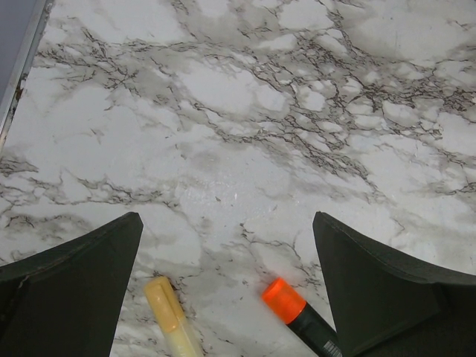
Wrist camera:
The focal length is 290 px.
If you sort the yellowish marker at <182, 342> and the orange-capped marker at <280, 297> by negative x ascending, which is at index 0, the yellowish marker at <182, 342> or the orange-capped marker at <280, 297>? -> the orange-capped marker
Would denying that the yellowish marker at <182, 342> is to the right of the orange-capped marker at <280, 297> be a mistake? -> no
